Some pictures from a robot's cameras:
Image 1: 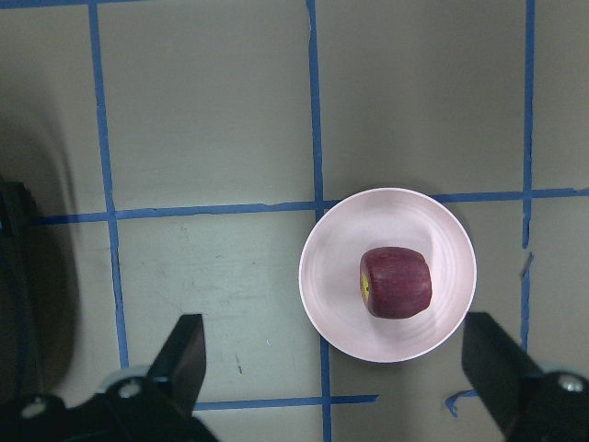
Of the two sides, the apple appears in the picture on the right.
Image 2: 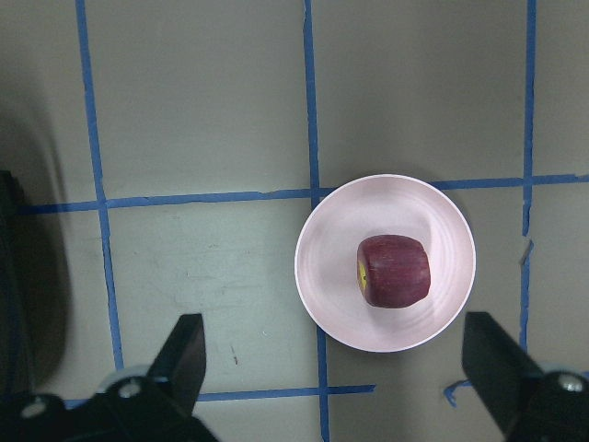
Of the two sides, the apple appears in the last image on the right.
